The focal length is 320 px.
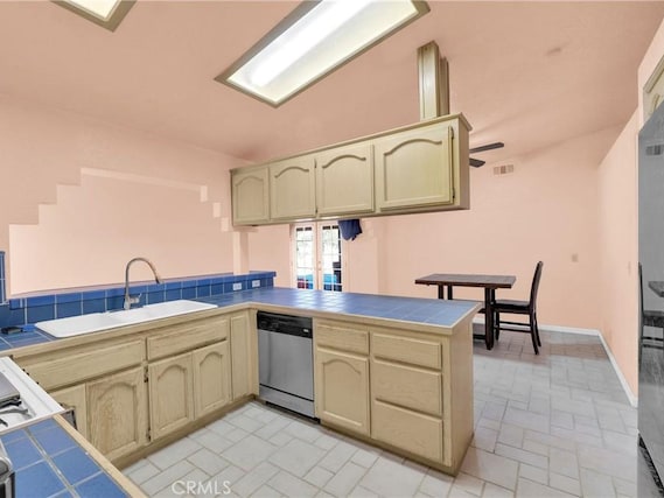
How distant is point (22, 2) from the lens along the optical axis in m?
1.38

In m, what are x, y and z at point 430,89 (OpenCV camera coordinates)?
(0.64, -1.06, 2.15)

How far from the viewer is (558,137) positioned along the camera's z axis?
13.6 feet

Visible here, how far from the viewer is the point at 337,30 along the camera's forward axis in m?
2.06

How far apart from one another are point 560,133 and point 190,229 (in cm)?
467

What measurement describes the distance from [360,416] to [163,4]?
8.18 feet

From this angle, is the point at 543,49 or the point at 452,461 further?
the point at 543,49

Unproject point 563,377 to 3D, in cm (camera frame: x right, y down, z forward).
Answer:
(212, 118, 306)

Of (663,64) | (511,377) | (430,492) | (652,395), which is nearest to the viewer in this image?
(652,395)

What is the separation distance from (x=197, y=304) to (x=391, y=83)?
2234 millimetres

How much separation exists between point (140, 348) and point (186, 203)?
2738mm

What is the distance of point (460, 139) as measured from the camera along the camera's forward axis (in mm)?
2046

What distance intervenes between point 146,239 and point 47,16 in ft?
8.86

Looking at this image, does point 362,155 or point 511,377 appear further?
point 511,377

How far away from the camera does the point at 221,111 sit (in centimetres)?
251

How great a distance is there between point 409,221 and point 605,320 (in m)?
2.80

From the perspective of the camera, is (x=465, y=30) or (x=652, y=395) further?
(x=465, y=30)

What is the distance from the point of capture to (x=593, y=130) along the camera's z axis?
13.4 feet

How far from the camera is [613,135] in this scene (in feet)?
13.4

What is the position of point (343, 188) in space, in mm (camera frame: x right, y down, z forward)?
(86, -474, 2507)

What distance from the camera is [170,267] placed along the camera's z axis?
385cm

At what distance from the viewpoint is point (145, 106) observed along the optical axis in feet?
7.34

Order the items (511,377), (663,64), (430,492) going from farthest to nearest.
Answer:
1. (511,377)
2. (663,64)
3. (430,492)
